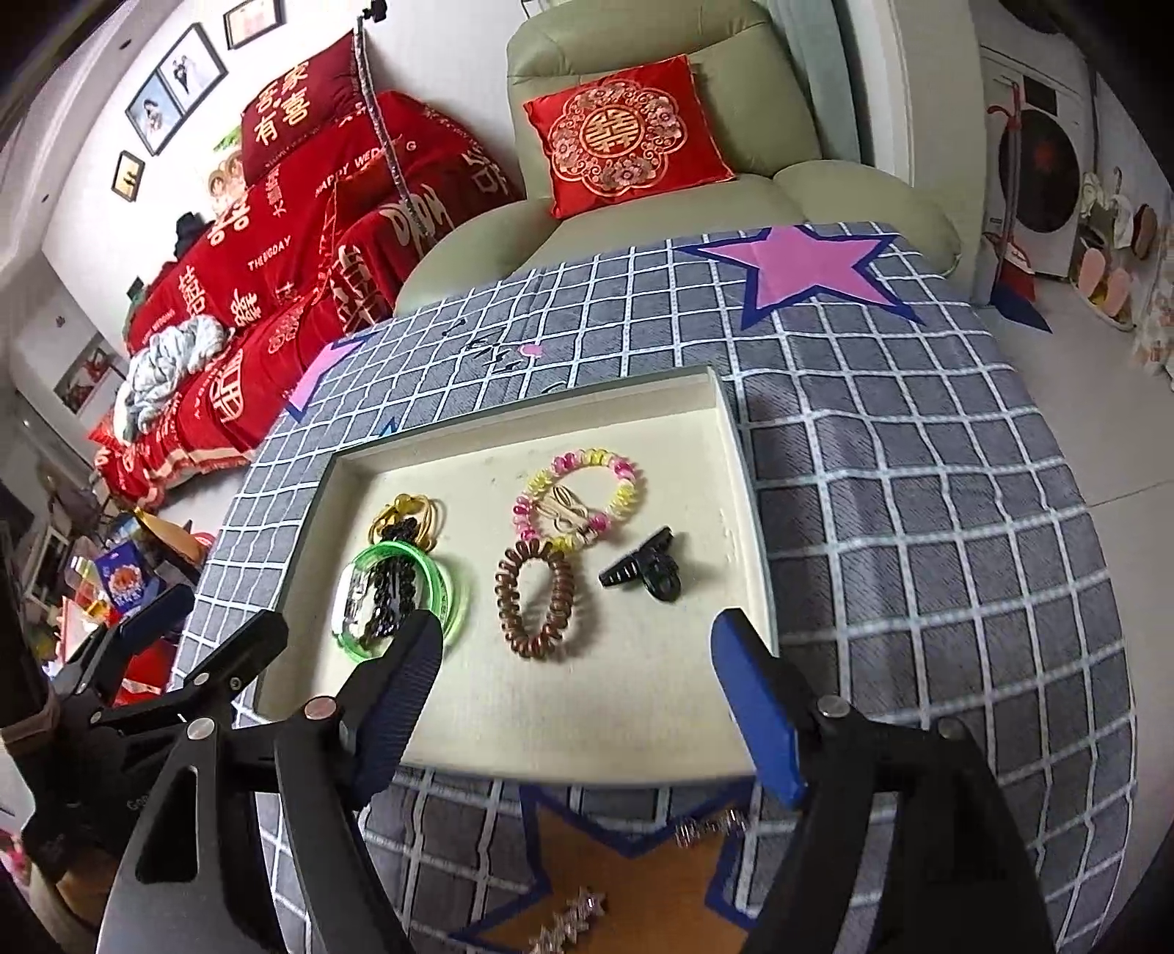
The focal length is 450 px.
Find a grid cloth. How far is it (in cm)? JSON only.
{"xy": [939, 574], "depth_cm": 16.6}
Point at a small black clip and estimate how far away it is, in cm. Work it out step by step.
Pixel: (650, 561)
Edges: (632, 551), (669, 601)
Apparent size = √((669 − 632)² + (601 − 551)²) = 62 px
Physical size ≈ 3.0 cm
Distance from the camera = focal length × physical size ÷ apparent size = 450 × 3.0 ÷ 62 = 21.8 cm
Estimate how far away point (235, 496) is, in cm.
41.9
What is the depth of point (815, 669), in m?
0.168
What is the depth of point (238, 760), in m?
0.061
